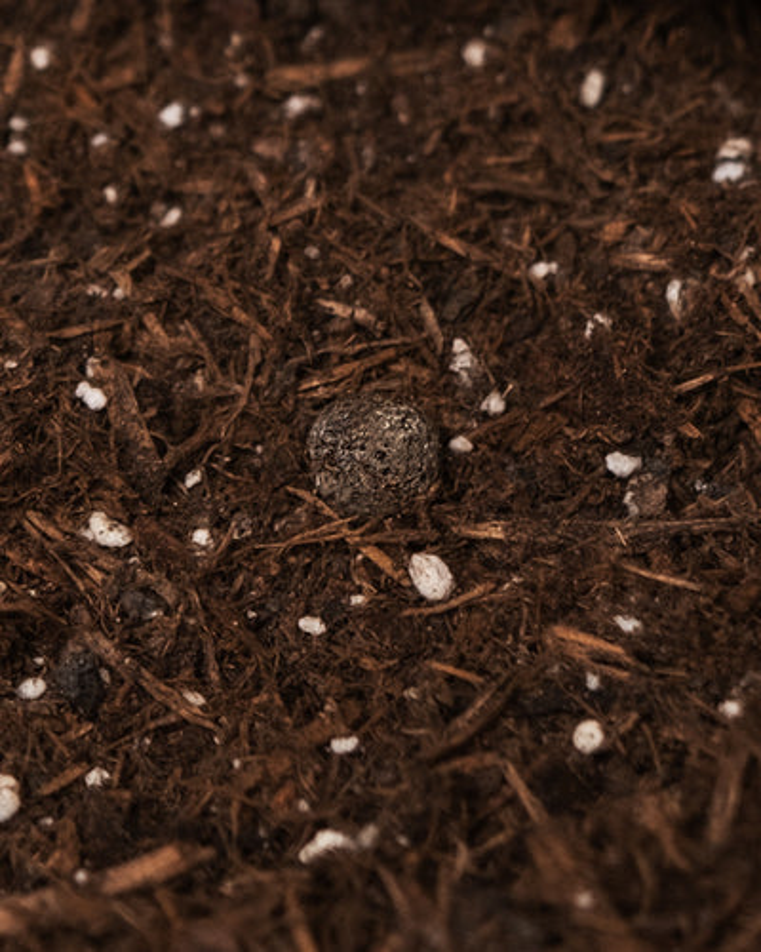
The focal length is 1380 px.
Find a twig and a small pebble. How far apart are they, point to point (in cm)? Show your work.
Twig: pixel (143, 678), depth ≈ 13.9 cm
Small pebble: pixel (371, 456), depth ≈ 14.3 cm
Difference in the image plane ≈ 3.2 cm
Depth difference = 14.3 - 13.9 = 0.4 cm
Straight-line distance = sqrt(difference in the image plane^2 + depth difference^2) = sqrt(3.2^2 + 0.4^2) = 3.2 cm
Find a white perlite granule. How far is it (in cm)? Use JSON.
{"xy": [337, 842], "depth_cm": 12.8}
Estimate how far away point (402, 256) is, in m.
0.16
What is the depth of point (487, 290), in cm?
15.9
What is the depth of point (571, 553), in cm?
14.1
